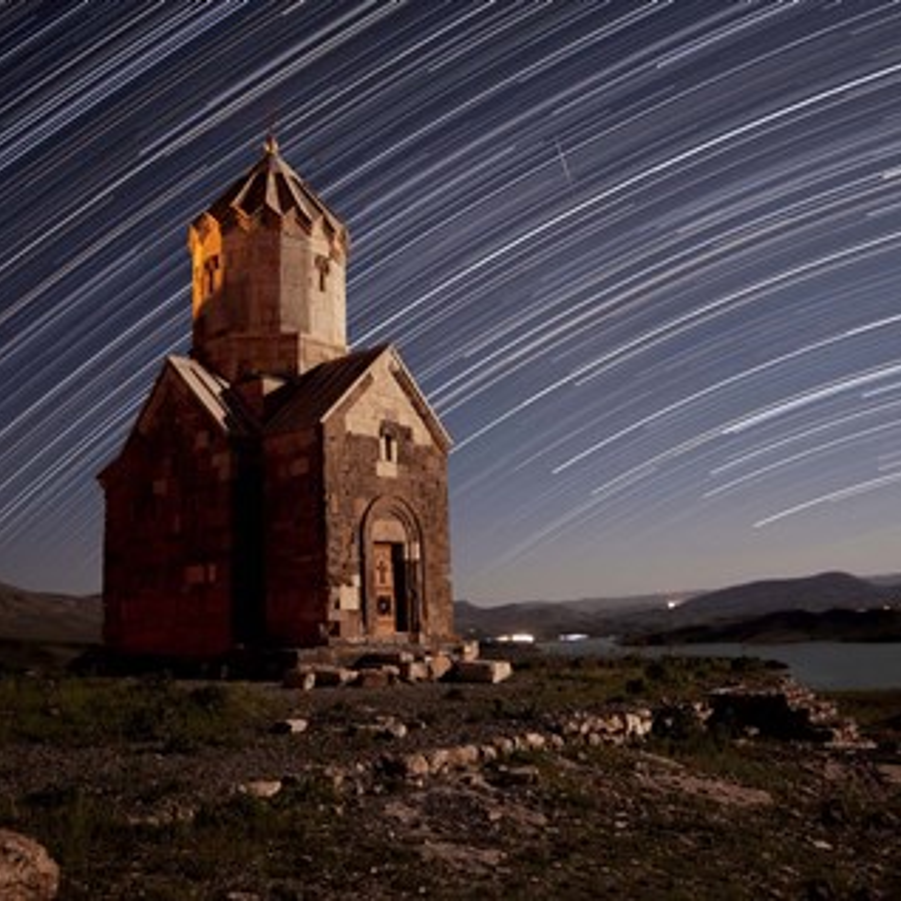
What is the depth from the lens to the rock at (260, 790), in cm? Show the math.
Edge pixels: (239, 789), (281, 789)
True size across the view ≈ 38.6 cm
Size in pixels = 281 - 239 = 42 px
Focal length ≈ 910 px
Distance from the camera = focal length · true size / size in pixels = 910 · 38.6 / 42 = 836.3 cm
